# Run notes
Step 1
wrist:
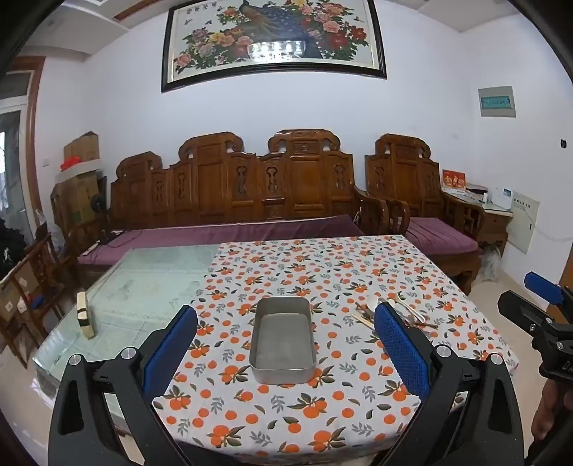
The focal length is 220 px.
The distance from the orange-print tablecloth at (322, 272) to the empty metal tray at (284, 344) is 1.0 feet.
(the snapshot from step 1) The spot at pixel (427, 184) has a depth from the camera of 4.9 feet.
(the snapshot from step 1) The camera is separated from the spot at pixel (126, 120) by 4.4 feet.
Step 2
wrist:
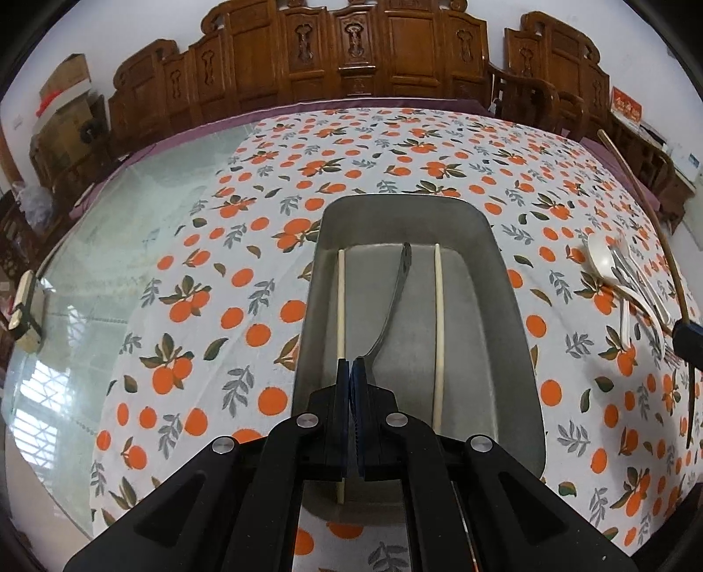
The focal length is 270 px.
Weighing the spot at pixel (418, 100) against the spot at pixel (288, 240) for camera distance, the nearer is the spot at pixel (288, 240).
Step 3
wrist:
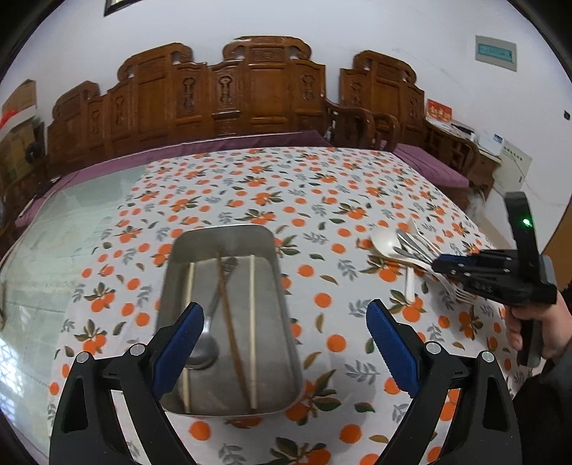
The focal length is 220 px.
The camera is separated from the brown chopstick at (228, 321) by 0.7 feet.
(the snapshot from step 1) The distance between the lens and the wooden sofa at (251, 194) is 5.1 feet.
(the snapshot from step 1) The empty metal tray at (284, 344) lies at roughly 1.5 feet from the camera.
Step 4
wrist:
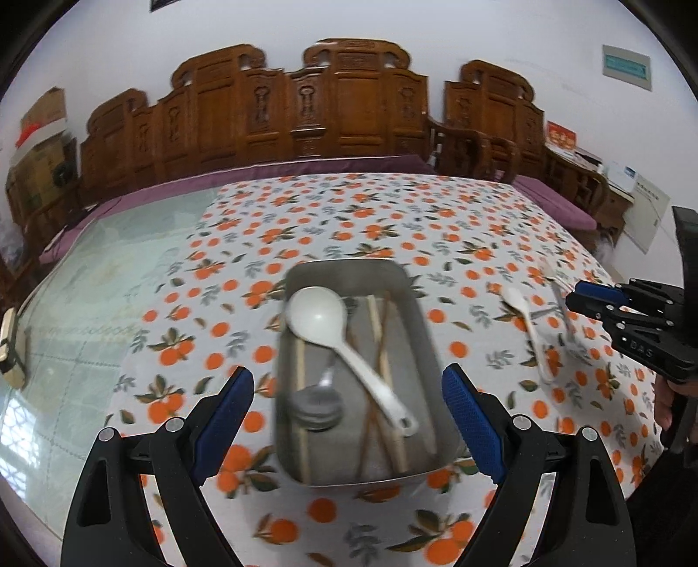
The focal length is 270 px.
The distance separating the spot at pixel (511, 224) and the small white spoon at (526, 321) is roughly 1.0 feet.
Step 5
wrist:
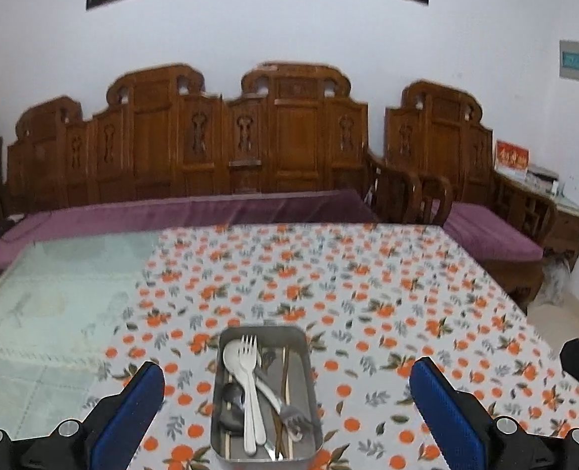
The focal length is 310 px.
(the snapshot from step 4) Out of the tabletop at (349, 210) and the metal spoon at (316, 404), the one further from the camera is the tabletop.
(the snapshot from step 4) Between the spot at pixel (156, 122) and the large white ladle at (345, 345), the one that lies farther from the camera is the spot at pixel (156, 122).
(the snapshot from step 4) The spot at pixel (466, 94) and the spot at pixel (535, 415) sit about 4.9 feet from each other.
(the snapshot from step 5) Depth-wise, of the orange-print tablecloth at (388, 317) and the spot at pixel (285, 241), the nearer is the orange-print tablecloth at (388, 317).
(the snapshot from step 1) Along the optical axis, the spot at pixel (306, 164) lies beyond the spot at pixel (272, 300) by 3.2 feet.
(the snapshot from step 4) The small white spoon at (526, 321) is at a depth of 0.9 feet.
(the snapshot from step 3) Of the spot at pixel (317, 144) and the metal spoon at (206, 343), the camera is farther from the spot at pixel (317, 144).
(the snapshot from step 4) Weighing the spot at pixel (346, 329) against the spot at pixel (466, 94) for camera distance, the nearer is the spot at pixel (346, 329).
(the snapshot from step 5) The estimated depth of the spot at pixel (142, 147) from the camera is 4.5 feet.
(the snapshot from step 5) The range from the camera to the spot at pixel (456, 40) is 4.2 feet.
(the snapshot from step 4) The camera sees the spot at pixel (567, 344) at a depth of 0.8 feet.
